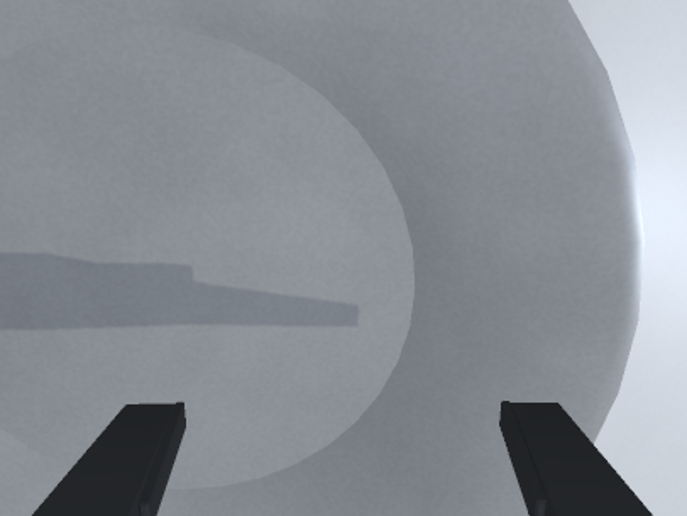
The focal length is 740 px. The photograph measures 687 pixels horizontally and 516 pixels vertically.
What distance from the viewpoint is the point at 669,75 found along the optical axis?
110mm

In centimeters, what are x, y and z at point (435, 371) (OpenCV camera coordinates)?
(1.5, 1.9, 12.3)

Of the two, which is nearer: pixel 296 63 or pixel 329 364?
pixel 296 63

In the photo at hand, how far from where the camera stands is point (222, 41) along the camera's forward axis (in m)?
0.104

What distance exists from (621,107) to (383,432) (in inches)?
2.62

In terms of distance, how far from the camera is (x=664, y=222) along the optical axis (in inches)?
4.70

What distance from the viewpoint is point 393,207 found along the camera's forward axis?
0.374 ft

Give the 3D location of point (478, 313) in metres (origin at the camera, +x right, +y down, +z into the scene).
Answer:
(0.021, 0.009, 0.116)

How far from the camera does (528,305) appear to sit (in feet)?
0.369

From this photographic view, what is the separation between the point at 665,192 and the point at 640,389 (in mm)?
38

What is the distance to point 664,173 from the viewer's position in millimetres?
116

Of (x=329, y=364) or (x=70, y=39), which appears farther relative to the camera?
(x=329, y=364)

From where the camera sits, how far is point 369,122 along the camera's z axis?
0.107m

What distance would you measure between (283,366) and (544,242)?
0.159 feet

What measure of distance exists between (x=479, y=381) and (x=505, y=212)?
3.0 centimetres

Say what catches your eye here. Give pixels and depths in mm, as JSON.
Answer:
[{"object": "plate", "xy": [268, 239], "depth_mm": 116}]

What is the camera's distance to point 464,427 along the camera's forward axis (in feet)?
0.403
